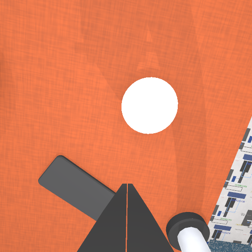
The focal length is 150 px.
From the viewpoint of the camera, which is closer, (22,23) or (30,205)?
(22,23)

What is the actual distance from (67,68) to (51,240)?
373 mm

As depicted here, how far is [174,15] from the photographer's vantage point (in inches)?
9.35

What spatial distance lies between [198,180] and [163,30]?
28.7 centimetres

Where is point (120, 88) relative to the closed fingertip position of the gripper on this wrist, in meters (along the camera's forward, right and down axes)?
(0.095, -0.011, -0.132)

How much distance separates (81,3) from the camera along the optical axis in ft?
0.759

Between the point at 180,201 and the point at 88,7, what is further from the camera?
the point at 180,201

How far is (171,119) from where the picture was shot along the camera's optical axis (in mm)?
257

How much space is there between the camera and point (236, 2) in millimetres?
234

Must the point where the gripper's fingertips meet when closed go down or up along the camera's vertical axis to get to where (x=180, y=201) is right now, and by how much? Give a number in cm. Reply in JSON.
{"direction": "down", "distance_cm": 9.6}

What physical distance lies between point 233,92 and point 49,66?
318 mm

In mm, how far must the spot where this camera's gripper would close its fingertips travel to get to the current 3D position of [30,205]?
274

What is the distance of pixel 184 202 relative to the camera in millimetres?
326

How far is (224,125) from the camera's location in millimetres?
284

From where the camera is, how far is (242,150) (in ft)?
3.907

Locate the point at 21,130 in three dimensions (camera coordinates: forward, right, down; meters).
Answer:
(0.280, -0.192, 0.009)

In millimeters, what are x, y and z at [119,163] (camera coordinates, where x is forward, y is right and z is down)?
(300, -13, 73)

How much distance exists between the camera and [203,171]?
30.8cm

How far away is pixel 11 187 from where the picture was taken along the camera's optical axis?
0.310 meters

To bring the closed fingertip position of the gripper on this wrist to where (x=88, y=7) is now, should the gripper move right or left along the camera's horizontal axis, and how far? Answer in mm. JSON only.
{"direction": "left", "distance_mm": 59}

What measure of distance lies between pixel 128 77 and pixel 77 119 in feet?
0.380

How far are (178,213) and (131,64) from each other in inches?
12.64

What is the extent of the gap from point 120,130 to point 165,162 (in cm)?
10.9

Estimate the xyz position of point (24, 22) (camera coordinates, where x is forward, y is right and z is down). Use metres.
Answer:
(0.236, -0.156, -0.160)
